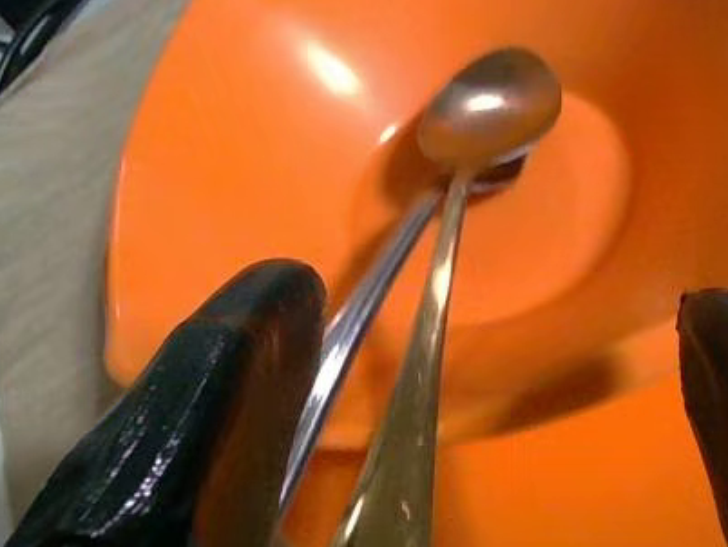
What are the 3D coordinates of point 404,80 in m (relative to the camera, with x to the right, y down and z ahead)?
(0.014, -0.061, 0.231)

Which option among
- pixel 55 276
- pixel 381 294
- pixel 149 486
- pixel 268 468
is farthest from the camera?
pixel 55 276

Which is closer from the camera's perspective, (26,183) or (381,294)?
(381,294)

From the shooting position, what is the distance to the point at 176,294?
7.26 inches

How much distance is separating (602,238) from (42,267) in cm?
21.1

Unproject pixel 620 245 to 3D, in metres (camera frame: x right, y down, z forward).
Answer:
(0.068, -0.007, 0.189)

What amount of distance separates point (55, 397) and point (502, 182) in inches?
6.50

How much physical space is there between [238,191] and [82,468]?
149mm

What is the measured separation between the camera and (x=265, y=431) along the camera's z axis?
0.266ft

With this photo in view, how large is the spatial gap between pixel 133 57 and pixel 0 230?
0.324 ft

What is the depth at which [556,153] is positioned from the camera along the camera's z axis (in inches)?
8.27

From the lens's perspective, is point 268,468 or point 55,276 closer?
point 268,468

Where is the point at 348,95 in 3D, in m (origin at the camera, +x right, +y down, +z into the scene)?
(-0.004, -0.056, 0.230)

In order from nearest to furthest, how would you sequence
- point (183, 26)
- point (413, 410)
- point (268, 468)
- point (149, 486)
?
point (149, 486)
point (268, 468)
point (413, 410)
point (183, 26)

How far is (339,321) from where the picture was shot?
0.545 ft

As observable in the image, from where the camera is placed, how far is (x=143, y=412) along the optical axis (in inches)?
2.70

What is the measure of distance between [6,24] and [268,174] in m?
0.267

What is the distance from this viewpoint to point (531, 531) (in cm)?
14.1

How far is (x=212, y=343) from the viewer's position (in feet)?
0.249

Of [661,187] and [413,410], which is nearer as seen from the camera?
[413,410]

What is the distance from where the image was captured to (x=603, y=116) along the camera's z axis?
20.8 centimetres

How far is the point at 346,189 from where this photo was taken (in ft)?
0.742
